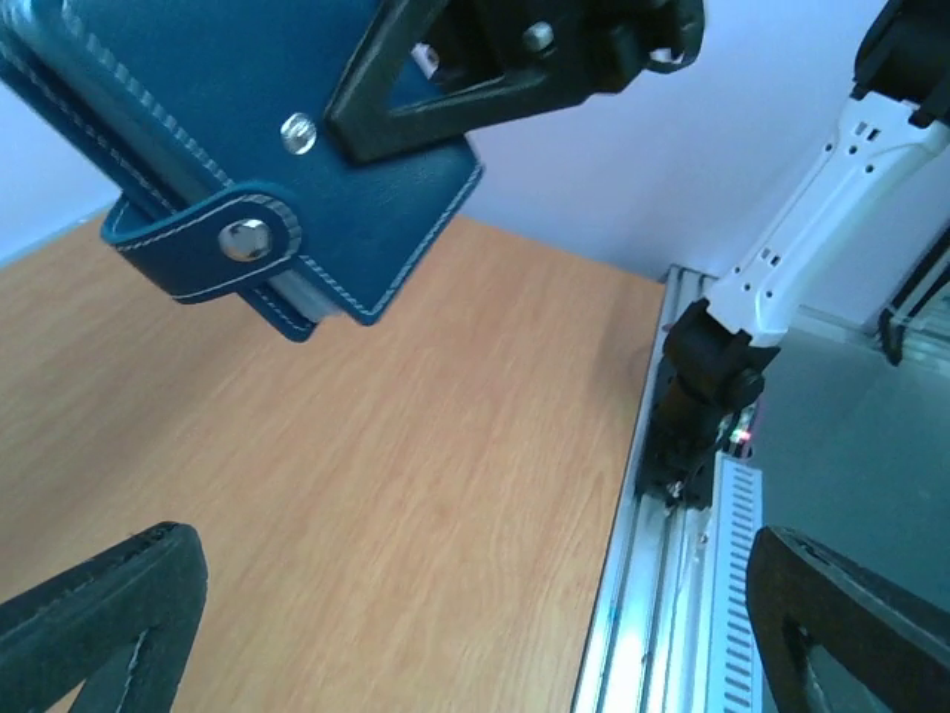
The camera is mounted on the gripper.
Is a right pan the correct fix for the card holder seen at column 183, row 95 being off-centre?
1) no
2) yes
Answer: 1
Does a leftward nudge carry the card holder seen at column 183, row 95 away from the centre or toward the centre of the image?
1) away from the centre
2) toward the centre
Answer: 1
